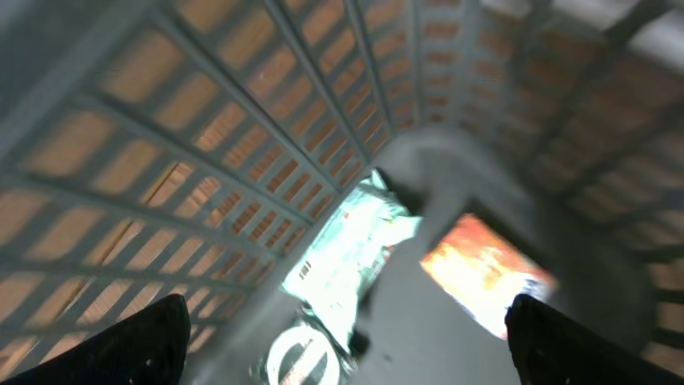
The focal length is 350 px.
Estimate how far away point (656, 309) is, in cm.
22.5
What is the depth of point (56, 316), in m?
0.162
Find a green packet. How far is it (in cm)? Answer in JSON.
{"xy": [333, 274], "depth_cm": 26.2}
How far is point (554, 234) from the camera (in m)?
0.261
